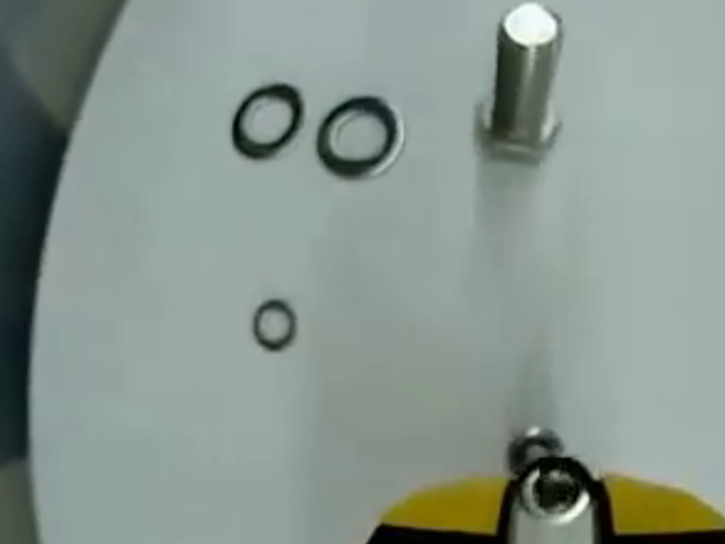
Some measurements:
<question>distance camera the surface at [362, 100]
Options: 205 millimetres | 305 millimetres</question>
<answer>205 millimetres</answer>
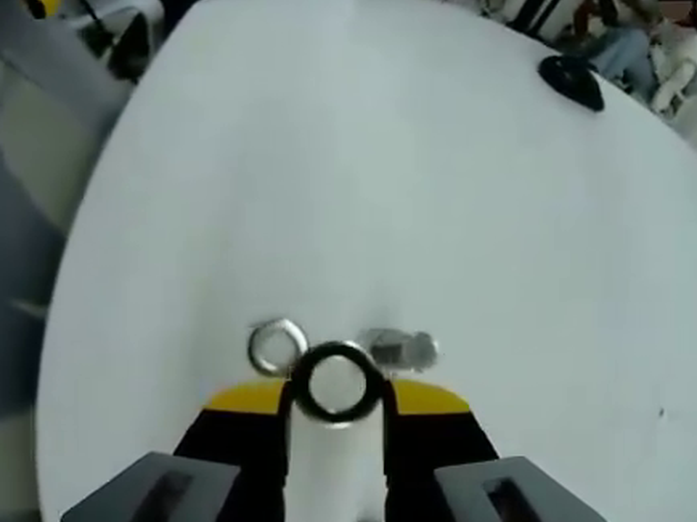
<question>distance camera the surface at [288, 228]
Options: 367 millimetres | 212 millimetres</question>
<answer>212 millimetres</answer>
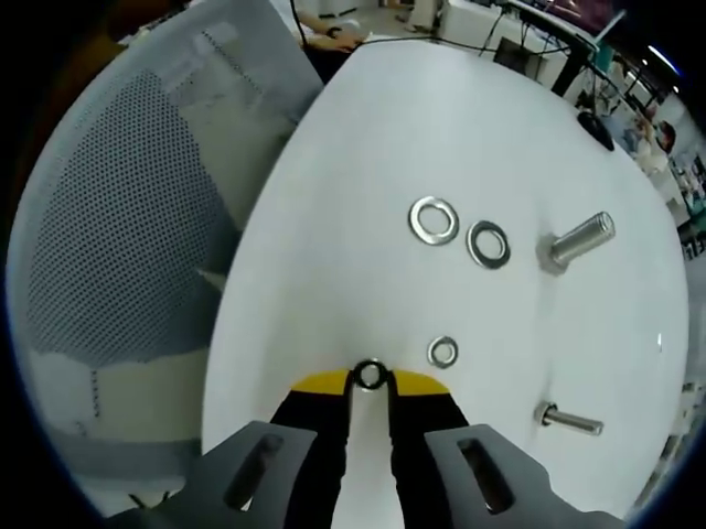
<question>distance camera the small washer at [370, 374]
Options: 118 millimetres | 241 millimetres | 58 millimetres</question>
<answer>118 millimetres</answer>
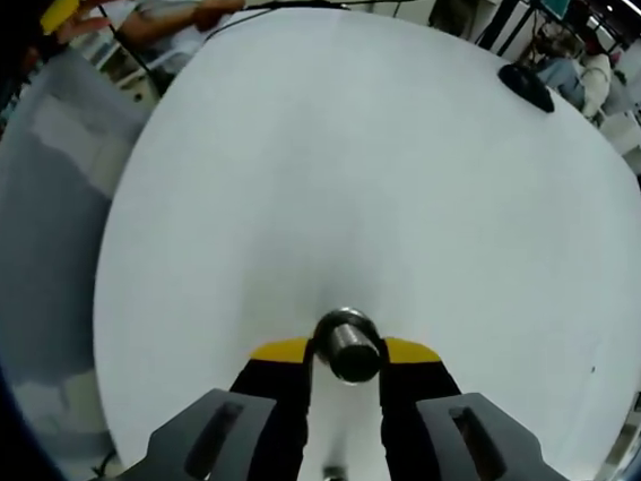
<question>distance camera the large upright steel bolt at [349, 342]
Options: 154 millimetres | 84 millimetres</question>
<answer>84 millimetres</answer>
